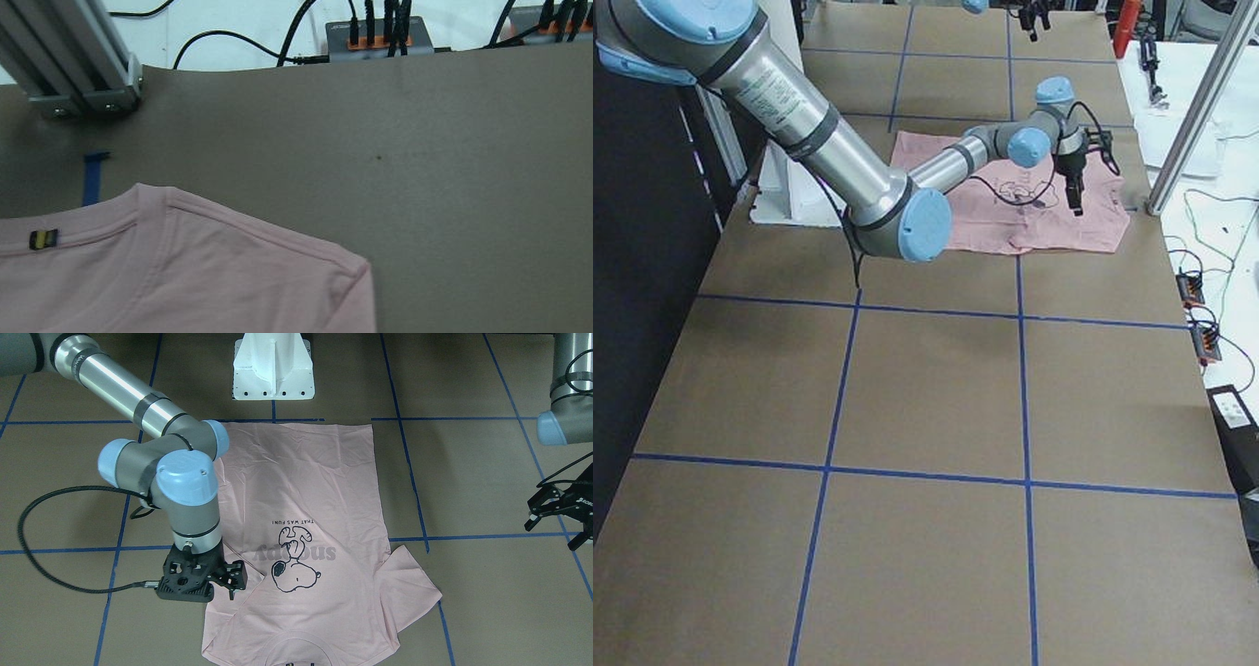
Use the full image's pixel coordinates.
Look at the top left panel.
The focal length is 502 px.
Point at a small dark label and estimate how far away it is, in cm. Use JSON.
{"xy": [45, 239], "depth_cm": 30.9}
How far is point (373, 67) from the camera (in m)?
0.35
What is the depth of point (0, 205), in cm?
31.8
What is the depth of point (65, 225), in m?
0.31
